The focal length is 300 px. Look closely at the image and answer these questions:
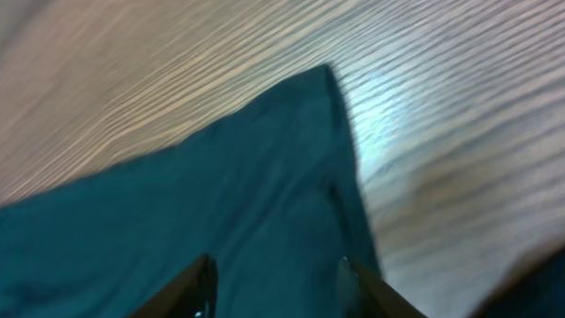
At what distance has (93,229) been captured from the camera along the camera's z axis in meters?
0.26

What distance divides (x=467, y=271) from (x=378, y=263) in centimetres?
4.5

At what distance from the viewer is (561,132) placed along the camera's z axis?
0.484 feet

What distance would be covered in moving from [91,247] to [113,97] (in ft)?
0.44

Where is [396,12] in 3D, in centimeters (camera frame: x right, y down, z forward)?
(6.5, -8.3, 17.2)

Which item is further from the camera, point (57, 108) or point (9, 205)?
point (9, 205)

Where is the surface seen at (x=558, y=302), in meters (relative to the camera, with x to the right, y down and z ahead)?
(0.128, 0.066, 0.142)

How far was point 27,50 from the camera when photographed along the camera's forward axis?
0.964 ft

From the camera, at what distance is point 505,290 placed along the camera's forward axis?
0.512 ft

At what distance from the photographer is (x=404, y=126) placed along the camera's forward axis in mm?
172

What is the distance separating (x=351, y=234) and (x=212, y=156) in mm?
108

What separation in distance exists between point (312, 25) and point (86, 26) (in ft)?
0.69

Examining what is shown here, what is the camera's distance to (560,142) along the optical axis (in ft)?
0.48

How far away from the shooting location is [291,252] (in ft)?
0.63

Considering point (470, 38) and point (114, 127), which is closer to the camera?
point (470, 38)

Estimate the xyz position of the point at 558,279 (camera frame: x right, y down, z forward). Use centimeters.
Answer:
(12.9, 5.7, 14.4)

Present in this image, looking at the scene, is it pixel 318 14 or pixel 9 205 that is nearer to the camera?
pixel 318 14

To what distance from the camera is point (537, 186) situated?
0.15 metres

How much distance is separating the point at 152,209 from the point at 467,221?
214 mm

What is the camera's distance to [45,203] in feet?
0.93

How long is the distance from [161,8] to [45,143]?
179mm

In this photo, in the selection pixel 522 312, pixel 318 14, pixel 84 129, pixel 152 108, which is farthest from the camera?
pixel 84 129

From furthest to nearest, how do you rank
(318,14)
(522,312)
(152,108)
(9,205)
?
(9,205) → (152,108) → (318,14) → (522,312)
